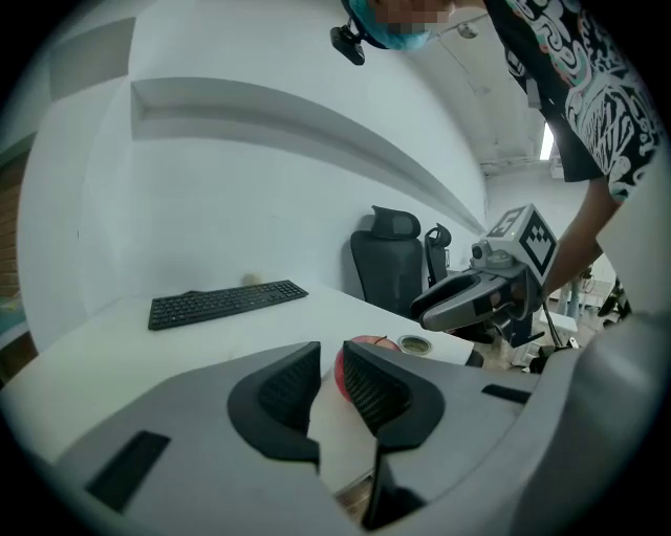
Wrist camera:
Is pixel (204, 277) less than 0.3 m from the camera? no
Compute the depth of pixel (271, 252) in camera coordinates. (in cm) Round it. 59 cm
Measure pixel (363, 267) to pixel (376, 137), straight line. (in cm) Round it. 68 cm
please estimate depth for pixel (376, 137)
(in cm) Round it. 67 cm
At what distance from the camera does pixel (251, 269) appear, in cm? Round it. 55 cm
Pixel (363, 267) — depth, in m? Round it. 0.75 m
